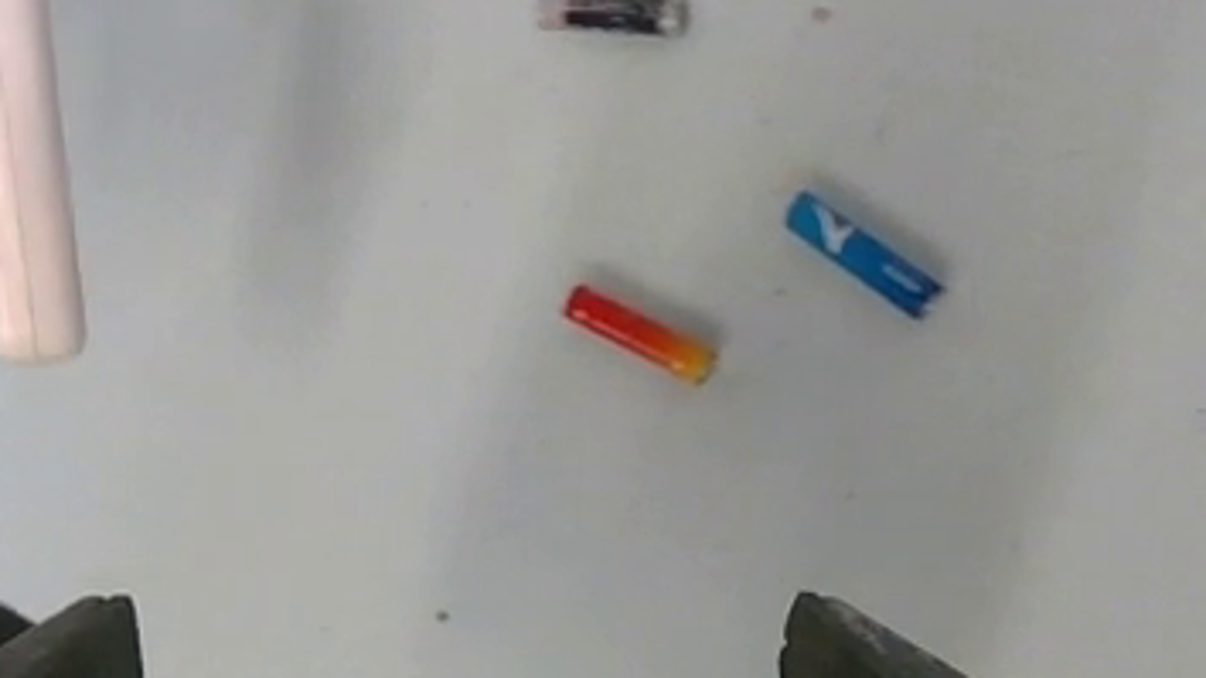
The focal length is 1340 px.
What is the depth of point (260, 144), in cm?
42.1
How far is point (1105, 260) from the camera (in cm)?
30.5
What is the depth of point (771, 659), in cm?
33.0
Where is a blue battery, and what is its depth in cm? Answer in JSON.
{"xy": [873, 260], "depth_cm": 32.1}
